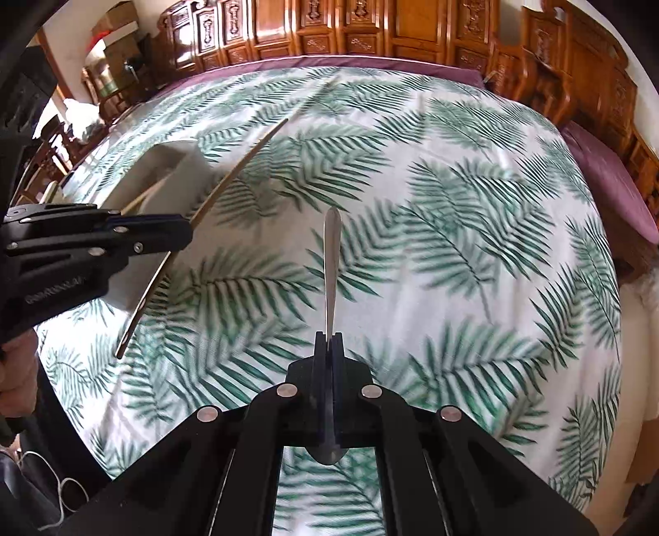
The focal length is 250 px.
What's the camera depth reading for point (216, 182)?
About 27.1 cm

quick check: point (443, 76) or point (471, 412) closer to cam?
Point (471, 412)

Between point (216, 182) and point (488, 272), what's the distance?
About 30.5 cm

